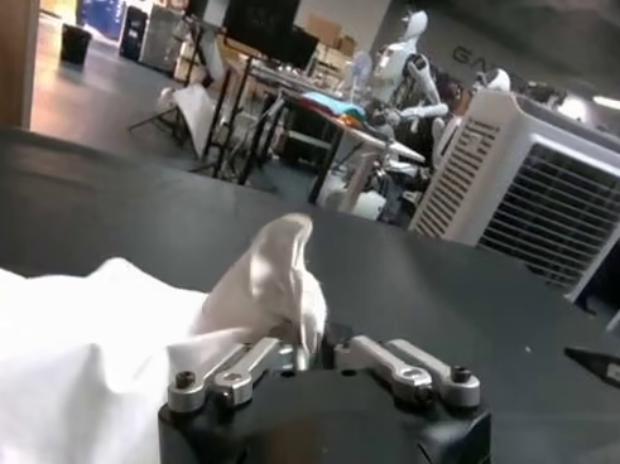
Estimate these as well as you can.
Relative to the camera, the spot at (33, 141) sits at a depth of 50.1 cm.
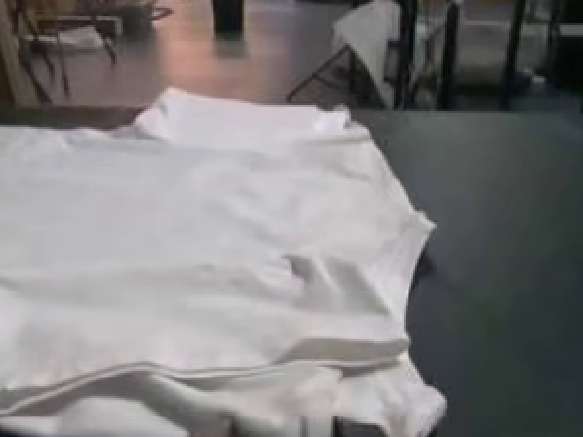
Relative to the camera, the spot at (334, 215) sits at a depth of 41.2 cm.
